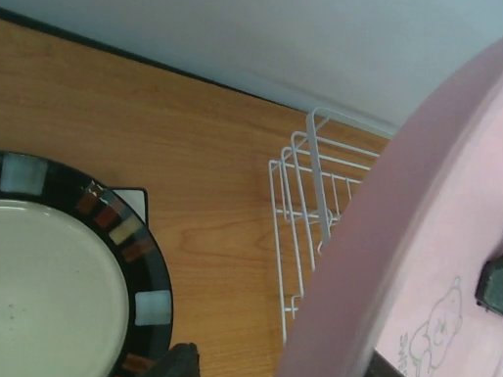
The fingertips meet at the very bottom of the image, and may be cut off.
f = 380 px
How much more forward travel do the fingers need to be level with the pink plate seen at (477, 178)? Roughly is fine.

0.05 m

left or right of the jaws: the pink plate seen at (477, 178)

Right

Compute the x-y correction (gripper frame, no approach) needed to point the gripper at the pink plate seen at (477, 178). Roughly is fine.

Right: 0.07 m, up: 0.03 m

